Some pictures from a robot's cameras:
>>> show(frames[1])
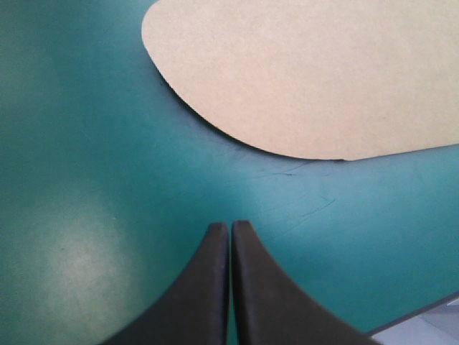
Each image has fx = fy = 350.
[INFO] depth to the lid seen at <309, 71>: 18.7 centimetres
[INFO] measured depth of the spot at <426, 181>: 18.4 centimetres
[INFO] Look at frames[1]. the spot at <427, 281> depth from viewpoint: 17.9 centimetres
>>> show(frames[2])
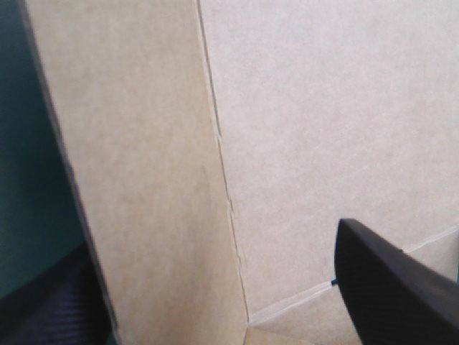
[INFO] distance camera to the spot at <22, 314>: 6.9 centimetres
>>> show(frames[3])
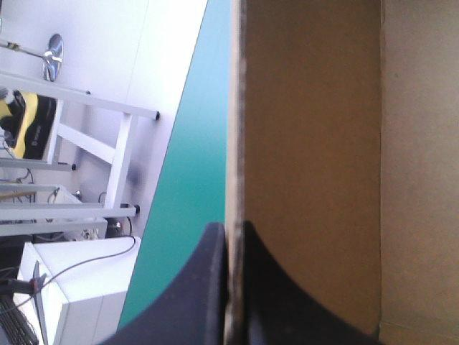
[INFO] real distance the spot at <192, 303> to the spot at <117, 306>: 147.0 centimetres
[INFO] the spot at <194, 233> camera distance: 53.1 centimetres
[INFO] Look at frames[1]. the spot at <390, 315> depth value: 17.7 centimetres
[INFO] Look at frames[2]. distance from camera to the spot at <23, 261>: 15.1 centimetres
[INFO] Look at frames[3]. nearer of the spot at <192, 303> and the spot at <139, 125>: the spot at <192, 303>
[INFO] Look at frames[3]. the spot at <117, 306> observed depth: 137.0 centimetres
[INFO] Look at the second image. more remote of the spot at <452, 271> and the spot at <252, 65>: the spot at <452, 271>
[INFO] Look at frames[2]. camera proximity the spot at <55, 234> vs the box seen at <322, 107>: the spot at <55, 234>
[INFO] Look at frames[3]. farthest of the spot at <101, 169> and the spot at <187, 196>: the spot at <101, 169>
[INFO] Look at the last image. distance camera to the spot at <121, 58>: 226.3 centimetres
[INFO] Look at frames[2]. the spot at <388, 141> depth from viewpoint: 21.9 centimetres
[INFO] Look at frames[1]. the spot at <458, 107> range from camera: 18.6 centimetres
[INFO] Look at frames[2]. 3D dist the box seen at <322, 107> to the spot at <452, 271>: 18.6 centimetres
